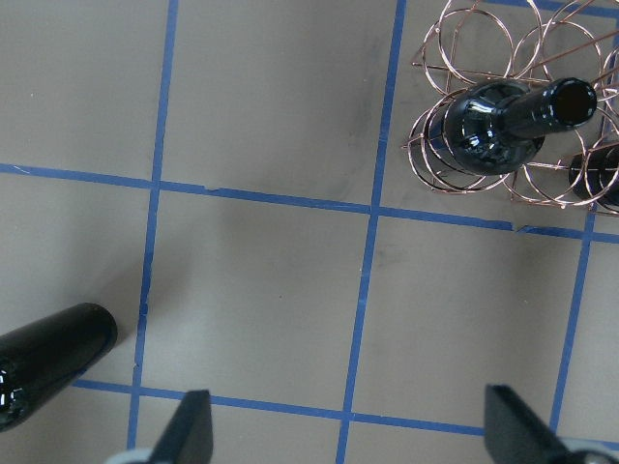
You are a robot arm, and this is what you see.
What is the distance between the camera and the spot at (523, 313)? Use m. Approximately 0.506 m.
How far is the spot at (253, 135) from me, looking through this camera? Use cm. Approximately 49.3 cm.
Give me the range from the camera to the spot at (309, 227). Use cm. Approximately 50.1 cm.
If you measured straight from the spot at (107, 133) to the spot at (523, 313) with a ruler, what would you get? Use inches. Approximately 19.9 in.
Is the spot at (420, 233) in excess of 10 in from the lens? Yep.
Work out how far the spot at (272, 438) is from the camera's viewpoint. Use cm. Approximately 52.2 cm.
